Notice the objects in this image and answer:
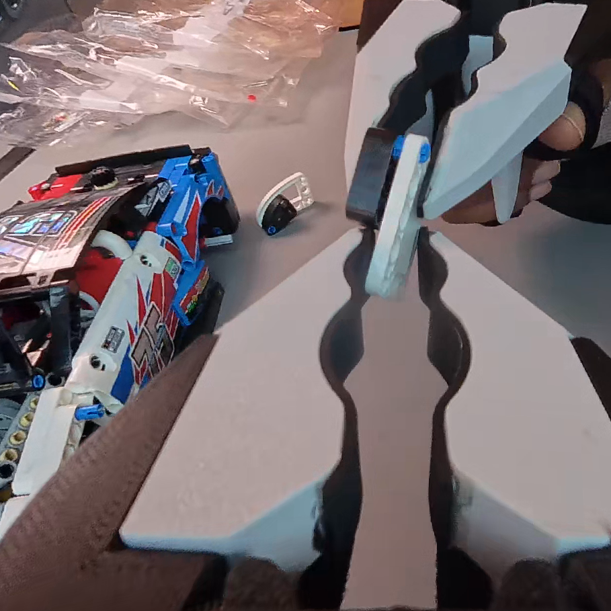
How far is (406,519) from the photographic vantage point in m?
0.19

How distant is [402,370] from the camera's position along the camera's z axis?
0.791ft

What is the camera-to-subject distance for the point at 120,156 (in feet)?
1.17

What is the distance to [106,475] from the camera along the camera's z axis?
0.08 meters

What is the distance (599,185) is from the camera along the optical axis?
0.877 ft

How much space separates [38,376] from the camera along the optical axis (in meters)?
0.23

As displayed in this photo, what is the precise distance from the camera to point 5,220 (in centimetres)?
29.3
